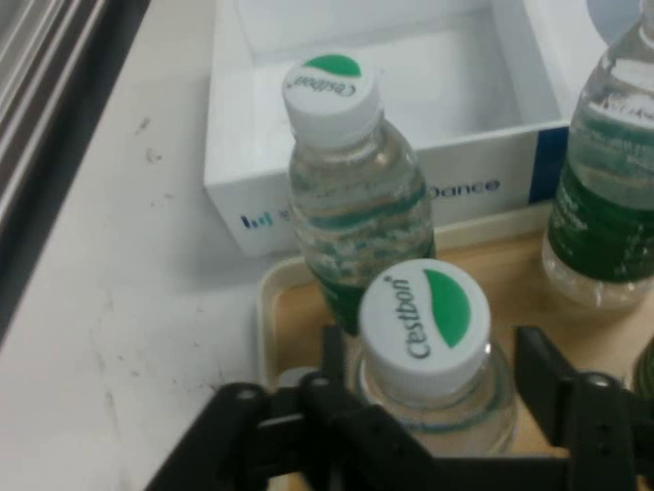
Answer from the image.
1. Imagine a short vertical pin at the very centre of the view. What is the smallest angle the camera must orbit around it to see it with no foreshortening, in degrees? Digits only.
55
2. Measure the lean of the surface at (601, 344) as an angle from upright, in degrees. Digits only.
88
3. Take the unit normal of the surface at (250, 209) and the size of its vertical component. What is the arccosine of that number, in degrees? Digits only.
89
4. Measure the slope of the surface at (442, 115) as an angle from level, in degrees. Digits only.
1
